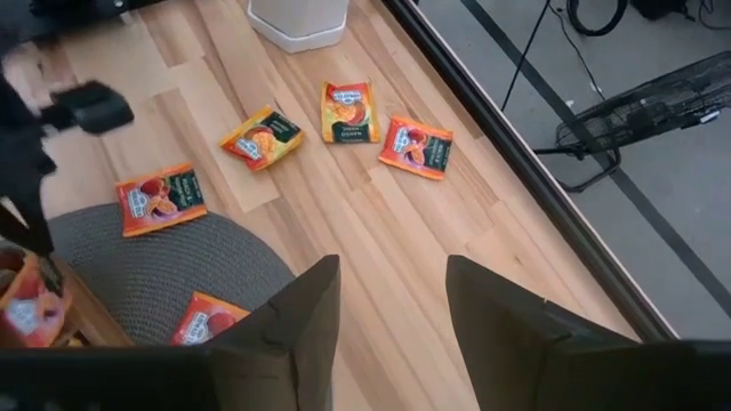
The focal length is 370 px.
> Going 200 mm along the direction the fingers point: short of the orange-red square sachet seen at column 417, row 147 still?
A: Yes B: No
A
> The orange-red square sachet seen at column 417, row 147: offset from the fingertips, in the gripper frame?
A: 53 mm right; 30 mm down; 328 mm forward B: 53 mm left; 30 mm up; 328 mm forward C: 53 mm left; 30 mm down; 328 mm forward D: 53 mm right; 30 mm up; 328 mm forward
A
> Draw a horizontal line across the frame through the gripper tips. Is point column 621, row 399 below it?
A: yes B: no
A
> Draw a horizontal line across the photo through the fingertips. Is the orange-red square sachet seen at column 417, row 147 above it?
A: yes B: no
A
